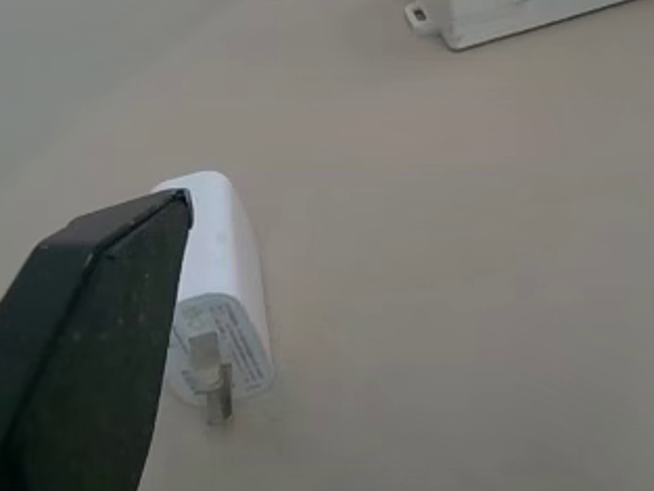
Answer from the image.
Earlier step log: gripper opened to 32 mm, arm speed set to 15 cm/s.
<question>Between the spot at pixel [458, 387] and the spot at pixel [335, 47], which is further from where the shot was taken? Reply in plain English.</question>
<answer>The spot at pixel [335, 47] sits farther back.</answer>
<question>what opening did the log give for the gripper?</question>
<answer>The log says the gripper was opened to 32 mm.</answer>
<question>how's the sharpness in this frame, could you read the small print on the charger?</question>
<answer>soft, print not legible</answer>
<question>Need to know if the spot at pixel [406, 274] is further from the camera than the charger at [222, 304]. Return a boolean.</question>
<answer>true</answer>
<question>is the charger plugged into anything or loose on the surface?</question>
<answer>loose, not plugged in</answer>
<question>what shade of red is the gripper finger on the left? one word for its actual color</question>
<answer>Black</answer>
